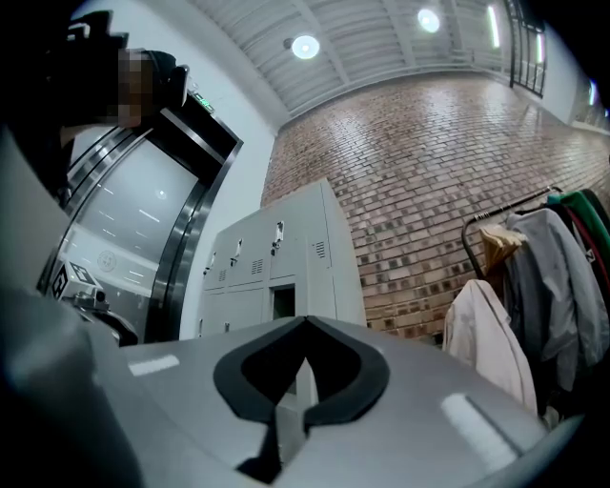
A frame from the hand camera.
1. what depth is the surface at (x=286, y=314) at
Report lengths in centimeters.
Approx. 54.7 centimeters.
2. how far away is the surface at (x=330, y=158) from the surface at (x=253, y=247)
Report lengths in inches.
Approx. 49.9 inches.
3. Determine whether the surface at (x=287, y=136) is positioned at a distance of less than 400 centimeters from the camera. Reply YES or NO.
YES.
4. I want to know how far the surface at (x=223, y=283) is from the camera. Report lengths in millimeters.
Approx. 702 millimeters.
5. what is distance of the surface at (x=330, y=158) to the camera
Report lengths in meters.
Approx. 1.393 meters.
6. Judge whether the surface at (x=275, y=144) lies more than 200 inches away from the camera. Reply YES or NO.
NO.
